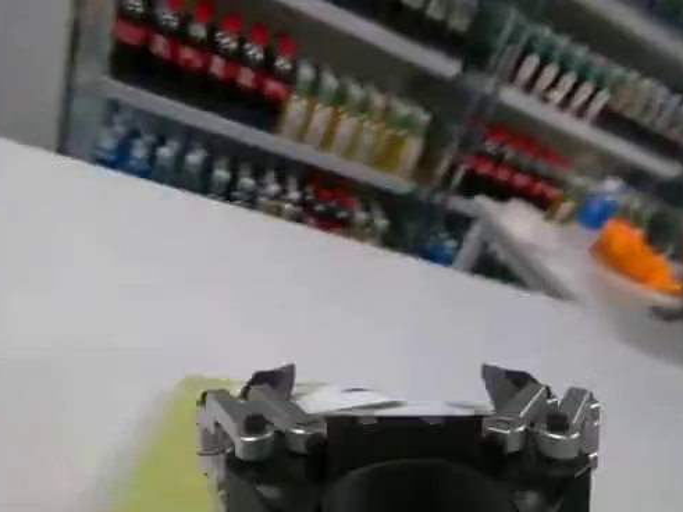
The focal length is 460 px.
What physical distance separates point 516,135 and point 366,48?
570 millimetres

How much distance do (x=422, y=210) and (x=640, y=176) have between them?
3.484ft

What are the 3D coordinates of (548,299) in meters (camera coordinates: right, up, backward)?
(0.350, -0.074, -0.755)

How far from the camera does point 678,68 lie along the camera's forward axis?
5.062 ft

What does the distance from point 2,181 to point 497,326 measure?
22.53 inches

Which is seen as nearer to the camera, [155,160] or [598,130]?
[155,160]

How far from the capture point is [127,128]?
4.439 ft

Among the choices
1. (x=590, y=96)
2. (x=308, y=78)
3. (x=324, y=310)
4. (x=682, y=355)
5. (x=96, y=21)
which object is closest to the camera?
(x=324, y=310)

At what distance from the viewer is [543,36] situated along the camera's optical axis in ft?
4.299

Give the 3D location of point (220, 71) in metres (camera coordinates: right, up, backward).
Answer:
(-0.303, 0.464, -1.175)

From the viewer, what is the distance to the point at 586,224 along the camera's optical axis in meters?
0.992

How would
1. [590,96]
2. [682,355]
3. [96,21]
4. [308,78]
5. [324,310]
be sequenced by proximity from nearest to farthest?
1. [324,310]
2. [682,355]
3. [96,21]
4. [308,78]
5. [590,96]

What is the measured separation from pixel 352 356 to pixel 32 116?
109.7cm

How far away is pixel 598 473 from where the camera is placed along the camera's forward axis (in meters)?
0.394

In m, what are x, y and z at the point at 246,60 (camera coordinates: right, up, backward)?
(-0.240, 0.498, -1.188)

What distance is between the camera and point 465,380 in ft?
1.474

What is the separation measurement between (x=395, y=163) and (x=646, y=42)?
0.889m

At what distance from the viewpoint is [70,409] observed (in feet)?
0.903

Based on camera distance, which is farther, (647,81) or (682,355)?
(647,81)

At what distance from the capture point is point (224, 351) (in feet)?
1.202

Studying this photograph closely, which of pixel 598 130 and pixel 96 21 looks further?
pixel 598 130

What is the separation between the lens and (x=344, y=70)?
5.012 ft

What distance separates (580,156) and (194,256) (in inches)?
70.41
